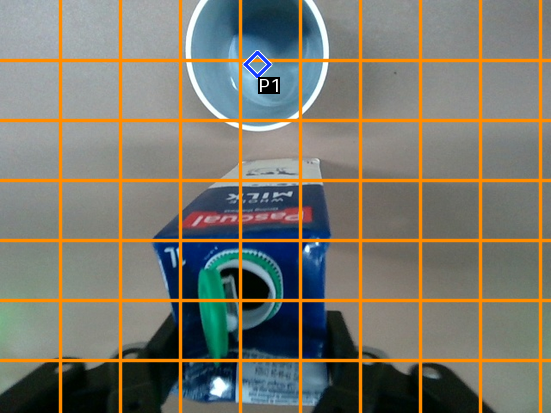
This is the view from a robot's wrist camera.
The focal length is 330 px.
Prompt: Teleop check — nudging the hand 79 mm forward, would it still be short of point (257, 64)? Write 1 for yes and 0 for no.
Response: 1

